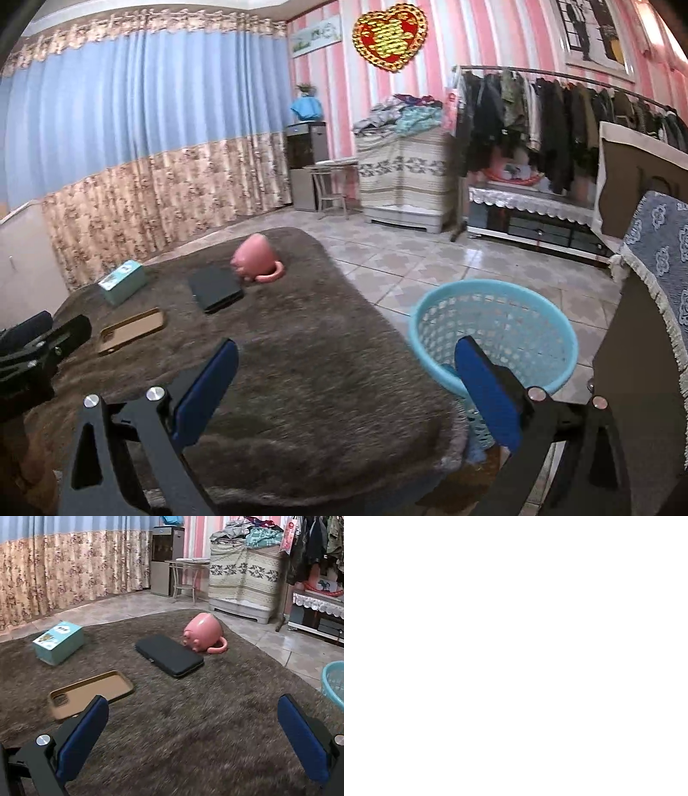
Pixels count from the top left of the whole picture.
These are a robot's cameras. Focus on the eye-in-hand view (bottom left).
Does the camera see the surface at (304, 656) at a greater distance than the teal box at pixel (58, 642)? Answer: Yes
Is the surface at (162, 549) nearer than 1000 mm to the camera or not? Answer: No
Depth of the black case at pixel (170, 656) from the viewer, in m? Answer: Roughly 0.428 m
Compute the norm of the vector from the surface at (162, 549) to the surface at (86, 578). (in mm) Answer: Roughly 1148 mm
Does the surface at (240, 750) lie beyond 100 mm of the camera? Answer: Yes
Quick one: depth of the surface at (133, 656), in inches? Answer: Roughly 17.7 in
